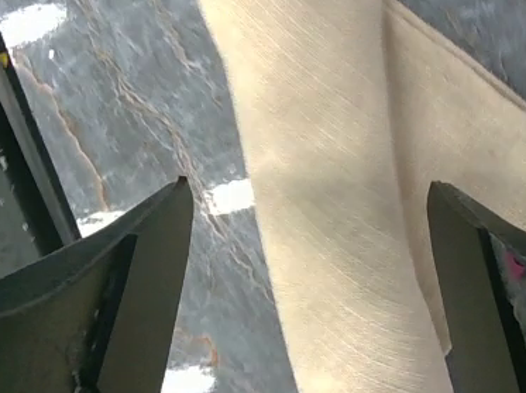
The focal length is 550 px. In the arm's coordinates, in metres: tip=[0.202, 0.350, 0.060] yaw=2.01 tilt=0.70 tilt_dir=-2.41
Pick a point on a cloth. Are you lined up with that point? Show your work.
Cloth: pixel (361, 107)
Going straight down, the gripper lands at: (324, 175)
Error right in the picture ≈ 0.011 m
Error up in the picture ≈ 0.020 m
Picture right, in the arm's axes = (cos(yaw), sin(yaw)) = (cos(2.01), sin(2.01)) = (-0.425, 0.905)
Picture up, in the arm's axes = (-sin(yaw), cos(yaw)) = (-0.905, -0.425)
Move = error right * picture right + error up * picture up = 0.011 * (-0.425, 0.905) + 0.020 * (-0.905, -0.425) = (-0.023, 0.001) m
New position = tip + move = (0.202, 0.350) + (-0.023, 0.001) = (0.179, 0.351) m
Length of the move = sqrt((-0.023)^2 + 0.001^2) = 0.023 m
Lined up (within 0.02 m)? 0.023 >= 0.02, so no
